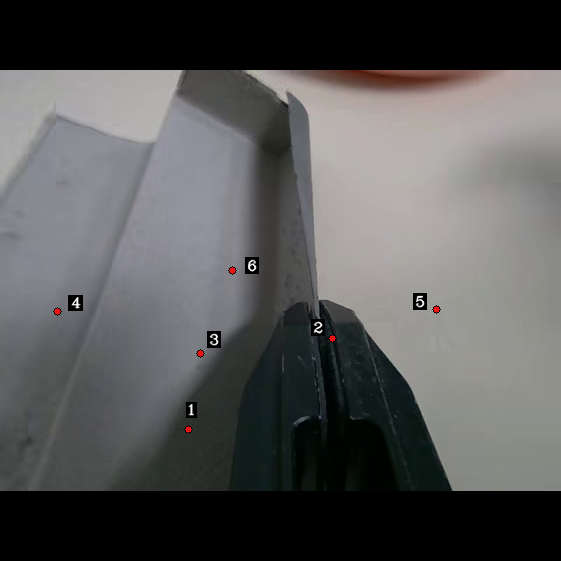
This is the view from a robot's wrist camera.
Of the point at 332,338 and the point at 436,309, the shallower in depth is the point at 332,338.
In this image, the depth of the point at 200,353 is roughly 95 mm.
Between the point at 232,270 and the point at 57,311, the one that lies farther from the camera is the point at 232,270.
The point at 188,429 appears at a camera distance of 83 mm.
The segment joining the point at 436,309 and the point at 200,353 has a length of 82 mm.
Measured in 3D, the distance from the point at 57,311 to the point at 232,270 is 50 mm.
